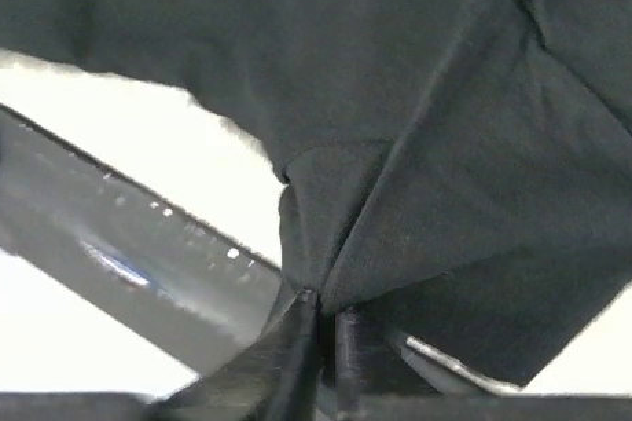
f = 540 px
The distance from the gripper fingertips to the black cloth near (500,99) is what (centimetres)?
11.2
